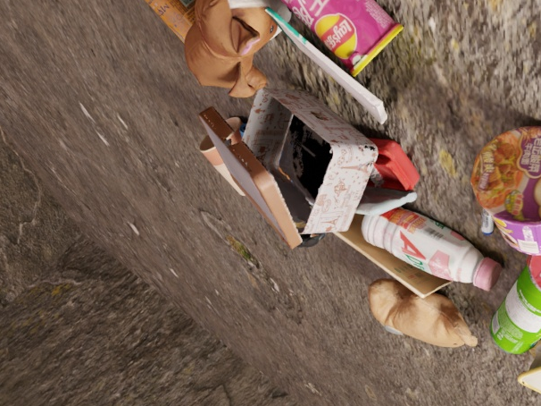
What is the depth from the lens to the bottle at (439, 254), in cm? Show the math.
Edge pixels: (365, 215), (497, 280)
Real size across the line of sight ≈ 19.9 cm
Size in pixels = √((497 - 365)² + (280 - 215)²) = 147 px
Focal length ≈ 820 px
Depth = focal length · real size / size in pixels = 820 · 19.9 / 147 = 111.0 cm
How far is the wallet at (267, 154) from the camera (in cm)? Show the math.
Edge pixels: (282, 118), (282, 186)
Real size across the line of sight ≈ 10.4 cm
Size in pixels = 186 - 118 = 68 px
Depth = focal length · real size / size in pixels = 820 · 10.4 / 68 = 125.4 cm
